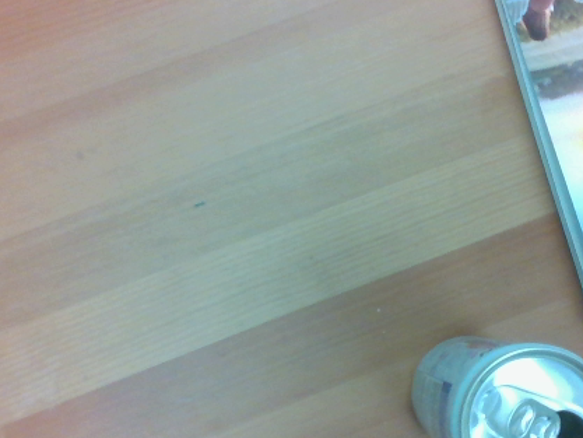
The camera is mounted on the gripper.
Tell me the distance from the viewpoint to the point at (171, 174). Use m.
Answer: Estimated at 0.443m.
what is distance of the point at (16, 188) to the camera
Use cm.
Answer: About 44.3cm.
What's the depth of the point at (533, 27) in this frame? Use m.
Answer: It's about 0.442m away.
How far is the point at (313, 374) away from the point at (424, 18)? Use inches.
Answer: I'd say 7.7in.
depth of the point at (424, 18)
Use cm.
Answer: It's roughly 45.1cm from the lens.
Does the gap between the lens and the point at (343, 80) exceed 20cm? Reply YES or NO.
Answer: YES.
